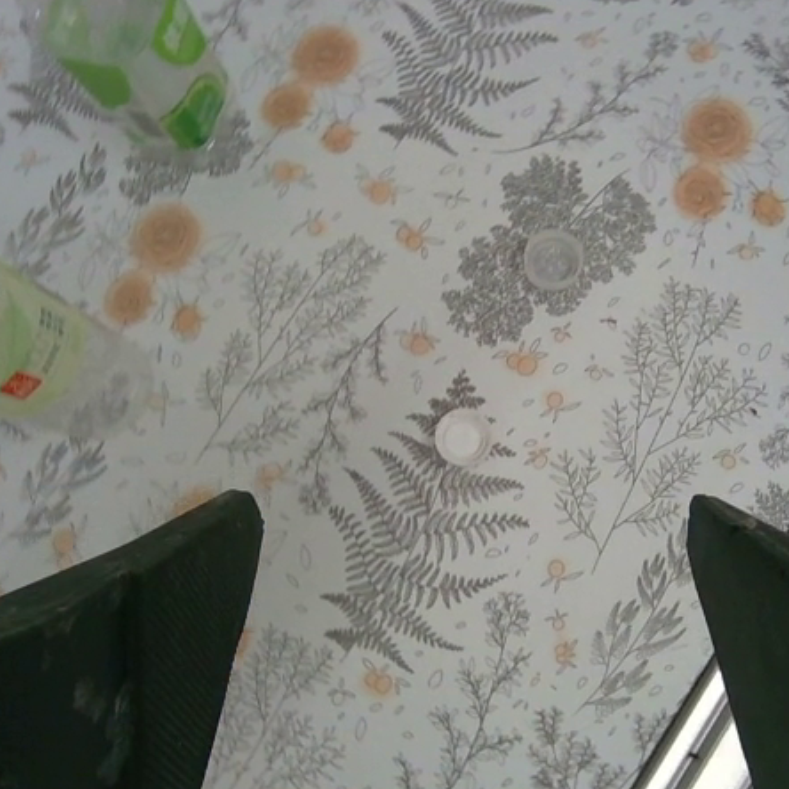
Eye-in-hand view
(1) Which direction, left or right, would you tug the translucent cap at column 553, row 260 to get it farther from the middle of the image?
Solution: Right.
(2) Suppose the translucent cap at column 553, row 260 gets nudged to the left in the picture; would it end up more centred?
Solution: Yes.
